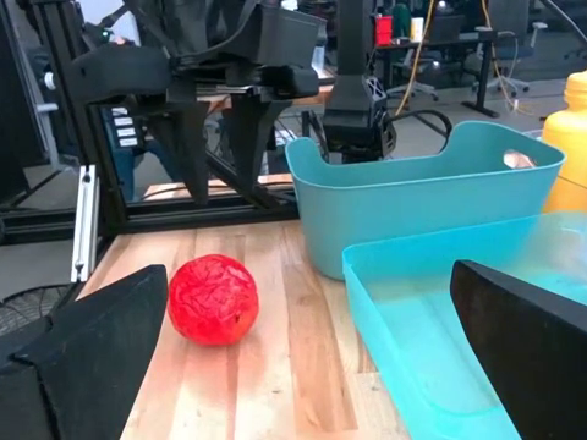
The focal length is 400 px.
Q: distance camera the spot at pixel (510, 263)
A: Depth: 42.4 cm.
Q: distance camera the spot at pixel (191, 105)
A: Depth: 24.6 cm.
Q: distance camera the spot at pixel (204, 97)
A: Depth: 28.1 cm.
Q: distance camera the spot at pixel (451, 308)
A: Depth: 38.5 cm.
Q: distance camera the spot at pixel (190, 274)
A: Depth: 33.3 cm.
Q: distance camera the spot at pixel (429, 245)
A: Depth: 38.6 cm.
